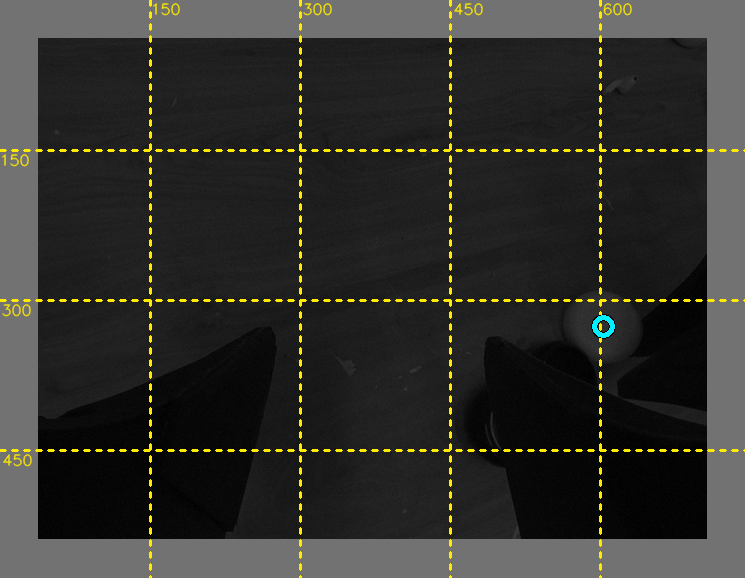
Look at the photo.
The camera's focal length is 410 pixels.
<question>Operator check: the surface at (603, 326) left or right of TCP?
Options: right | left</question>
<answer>right</answer>
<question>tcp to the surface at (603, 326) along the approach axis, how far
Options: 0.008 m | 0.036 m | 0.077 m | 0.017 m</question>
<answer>0.077 m</answer>
